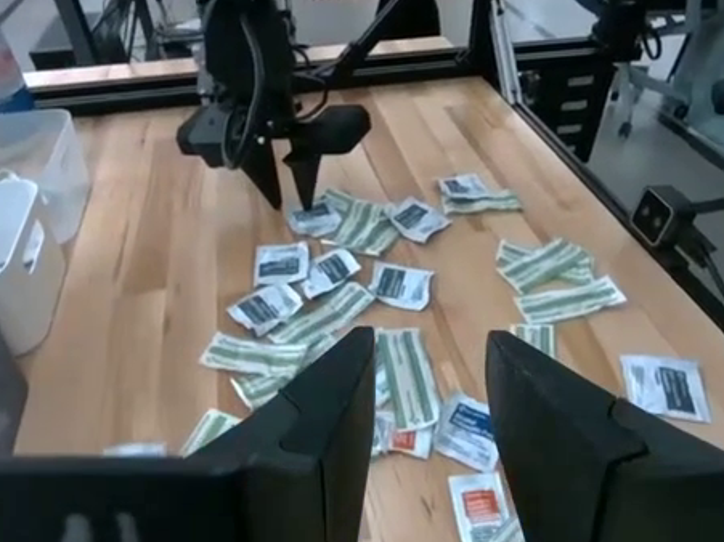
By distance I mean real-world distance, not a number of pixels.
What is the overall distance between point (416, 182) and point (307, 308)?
221 millimetres

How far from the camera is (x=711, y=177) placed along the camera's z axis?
7.188 ft

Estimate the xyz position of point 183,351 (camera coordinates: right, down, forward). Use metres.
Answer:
(-0.139, 0.064, 0.415)

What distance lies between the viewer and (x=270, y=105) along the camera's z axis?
0.439m

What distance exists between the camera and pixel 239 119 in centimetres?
44.0

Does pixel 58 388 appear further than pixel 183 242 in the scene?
No

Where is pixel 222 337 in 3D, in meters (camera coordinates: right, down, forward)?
(-0.111, 0.053, 0.422)

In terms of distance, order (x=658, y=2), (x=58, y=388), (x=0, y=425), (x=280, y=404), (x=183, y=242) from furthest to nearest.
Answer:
(x=658, y=2)
(x=183, y=242)
(x=58, y=388)
(x=0, y=425)
(x=280, y=404)

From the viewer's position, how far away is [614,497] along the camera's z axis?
58 millimetres

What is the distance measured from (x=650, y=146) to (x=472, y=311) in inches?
95.46

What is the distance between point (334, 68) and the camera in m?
0.766

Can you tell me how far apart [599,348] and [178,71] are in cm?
71.2

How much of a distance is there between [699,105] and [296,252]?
2732 millimetres

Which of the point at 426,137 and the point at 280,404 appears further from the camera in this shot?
the point at 426,137

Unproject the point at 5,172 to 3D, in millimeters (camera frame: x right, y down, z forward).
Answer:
(-400, -111, 603)

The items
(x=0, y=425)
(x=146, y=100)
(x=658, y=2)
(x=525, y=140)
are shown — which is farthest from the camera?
(x=658, y=2)

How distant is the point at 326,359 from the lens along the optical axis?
0.089 m

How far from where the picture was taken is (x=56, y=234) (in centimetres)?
49.4

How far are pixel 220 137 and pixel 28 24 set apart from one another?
2478 millimetres

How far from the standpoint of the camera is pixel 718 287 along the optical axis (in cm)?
42.2

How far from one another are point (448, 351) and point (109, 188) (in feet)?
1.402

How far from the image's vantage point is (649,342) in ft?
1.318

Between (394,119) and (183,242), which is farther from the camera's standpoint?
(394,119)
